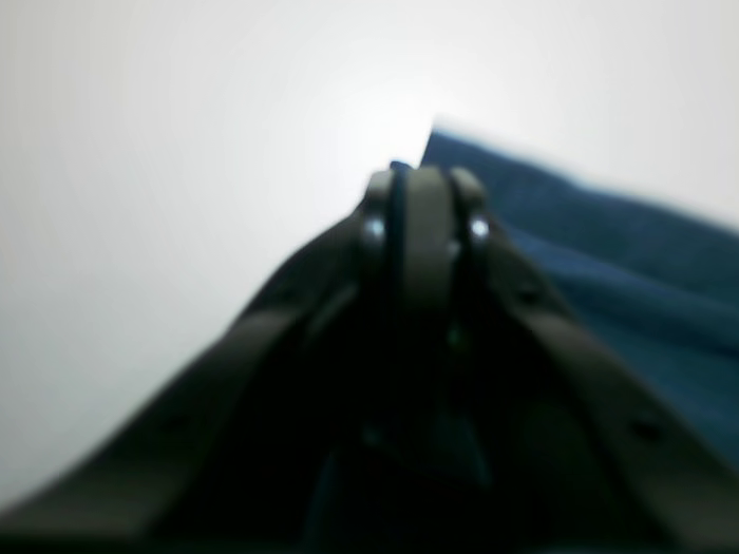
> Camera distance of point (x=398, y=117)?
0.206 meters
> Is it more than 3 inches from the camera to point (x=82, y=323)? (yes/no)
yes
